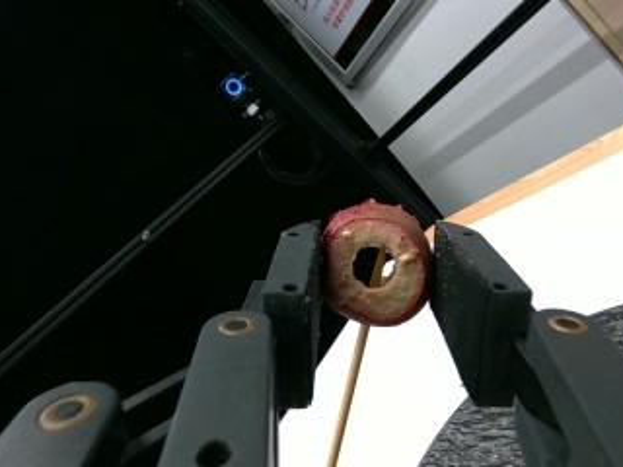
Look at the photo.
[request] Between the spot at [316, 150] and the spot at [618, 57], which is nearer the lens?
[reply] the spot at [618, 57]
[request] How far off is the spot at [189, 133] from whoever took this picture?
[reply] 1330 mm
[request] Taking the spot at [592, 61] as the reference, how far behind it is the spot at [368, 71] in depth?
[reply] 399 mm
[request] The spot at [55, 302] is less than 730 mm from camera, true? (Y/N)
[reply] N
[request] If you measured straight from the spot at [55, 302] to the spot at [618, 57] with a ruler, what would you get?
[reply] 1616 mm
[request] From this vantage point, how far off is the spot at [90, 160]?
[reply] 1194 mm
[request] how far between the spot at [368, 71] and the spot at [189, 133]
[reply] 672 mm
